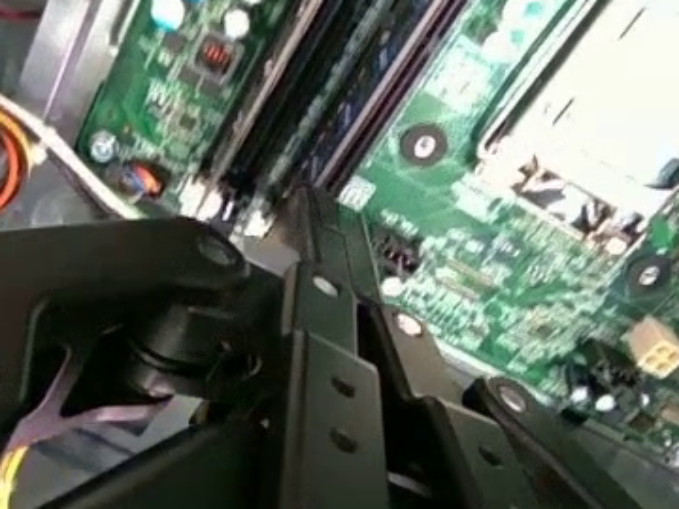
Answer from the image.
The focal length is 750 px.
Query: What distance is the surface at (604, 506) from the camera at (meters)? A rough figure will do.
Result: Its depth is about 0.11 meters.
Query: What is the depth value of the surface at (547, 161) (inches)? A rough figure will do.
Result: The camera is 8 inches from the surface at (547, 161).
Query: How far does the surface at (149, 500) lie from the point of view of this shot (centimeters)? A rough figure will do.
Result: Its depth is about 7 centimeters.
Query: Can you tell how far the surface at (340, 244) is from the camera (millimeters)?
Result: Roughly 152 millimeters.
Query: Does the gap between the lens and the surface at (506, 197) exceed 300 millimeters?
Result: nope
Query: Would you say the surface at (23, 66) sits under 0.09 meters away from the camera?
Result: nope
